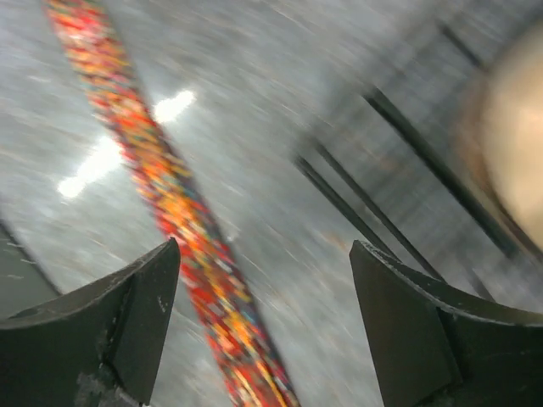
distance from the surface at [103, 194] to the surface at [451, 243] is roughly 38cm
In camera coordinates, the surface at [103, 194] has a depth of 35cm.
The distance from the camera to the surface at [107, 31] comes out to 34cm.
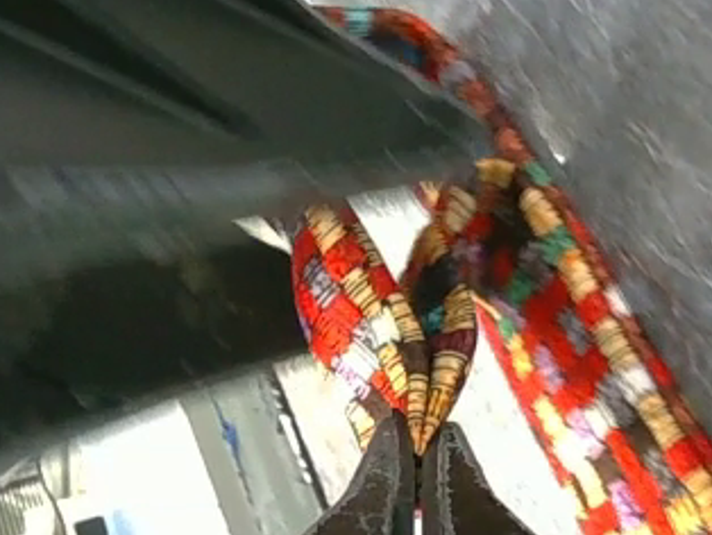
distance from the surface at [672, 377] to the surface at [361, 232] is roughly 6cm
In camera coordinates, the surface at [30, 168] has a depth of 11cm.
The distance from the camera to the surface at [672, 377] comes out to 14cm.
